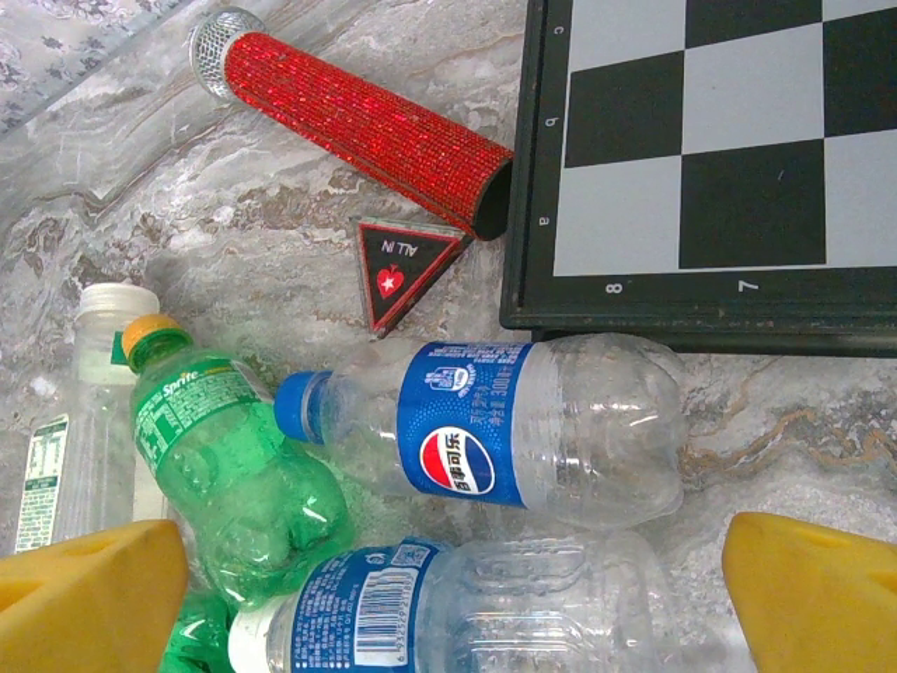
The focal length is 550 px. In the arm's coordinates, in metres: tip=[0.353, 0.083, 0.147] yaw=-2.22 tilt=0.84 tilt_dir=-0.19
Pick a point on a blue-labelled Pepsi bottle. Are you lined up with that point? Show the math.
Blue-labelled Pepsi bottle: at (531, 435)
Going straight down, the gripper lands at: (577, 523)
Error right in the picture ≈ -0.008 m
Error up in the picture ≈ 0.025 m
Picture right, in the arm's axes = (cos(yaw), sin(yaw)) = (cos(-2.22), sin(-2.22)) = (-0.605, -0.797)
Picture up, in the arm's axes = (-sin(yaw), cos(yaw)) = (0.797, -0.605)
Move = error right * picture right + error up * picture up = -0.008 * (-0.605, -0.797) + 0.025 * (0.797, -0.605) = (0.025, -0.009) m
Target = tip + move = (0.353, 0.083) + (0.025, -0.009) = (0.378, 0.074) m
Length of the move = sqrt(0.025^2 + (-0.009)^2) = 0.027 m
Lined up (within 0.02 m)? 0.027 >= 0.02, so no
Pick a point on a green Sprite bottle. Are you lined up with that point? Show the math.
Green Sprite bottle: at (231, 468)
Going straight down, the gripper lands at: (577, 523)
Error right in the picture ≈ -0.134 m
Error up in the picture ≈ 0.021 m
Picture right, in the arm's axes = (cos(yaw), sin(yaw)) = (cos(-2.22), sin(-2.22)) = (-0.605, -0.797)
Picture up, in the arm's axes = (-sin(yaw), cos(yaw)) = (0.797, -0.605)
Move = error right * picture right + error up * picture up = -0.134 * (-0.605, -0.797) + 0.021 * (0.797, -0.605) = (0.098, 0.094) m
Target = tip + move = (0.353, 0.083) + (0.098, 0.094) = (0.451, 0.177) m
Length of the move = sqrt(0.098^2 + 0.094^2) = 0.136 m
Lined up (within 0.02 m)? 0.136 >= 0.02, so no
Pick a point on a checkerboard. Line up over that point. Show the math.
Checkerboard: at (715, 154)
Going straight down, the gripper lands at: (577, 523)
Error right in the picture ≈ 0.054 m
Error up in the picture ≈ 0.113 m
Picture right, in the arm's axes = (cos(yaw), sin(yaw)) = (cos(-2.22), sin(-2.22)) = (-0.605, -0.797)
Picture up, in the arm's axes = (-sin(yaw), cos(yaw)) = (0.797, -0.605)
Move = error right * picture right + error up * picture up = 0.054 * (-0.605, -0.797) + 0.113 * (0.797, -0.605) = (0.057, -0.111) m
Target = tip + move = (0.353, 0.083) + (0.057, -0.111) = (0.410, -0.028) m
Length of the move = sqrt(0.057^2 + (-0.111)^2) = 0.125 m
Lined up to begin with (within 0.02 m)? 0.125 >= 0.02, so no
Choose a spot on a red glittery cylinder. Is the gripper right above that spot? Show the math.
Red glittery cylinder: at (351, 119)
Going straight down, the gripper lands at: (577, 523)
Error right in the picture ≈ -0.091 m
Error up in the picture ≈ 0.177 m
Picture right, in the arm's axes = (cos(yaw), sin(yaw)) = (cos(-2.22), sin(-2.22)) = (-0.605, -0.797)
Picture up, in the arm's axes = (-sin(yaw), cos(yaw)) = (0.797, -0.605)
Move = error right * picture right + error up * picture up = -0.091 * (-0.605, -0.797) + 0.177 * (0.797, -0.605) = (0.196, -0.035) m
Target = tip + move = (0.353, 0.083) + (0.196, -0.035) = (0.549, 0.048) m
Length of the move = sqrt(0.196^2 + (-0.035)^2) = 0.199 m
Lined up (within 0.02 m)? 0.199 >= 0.02, so no
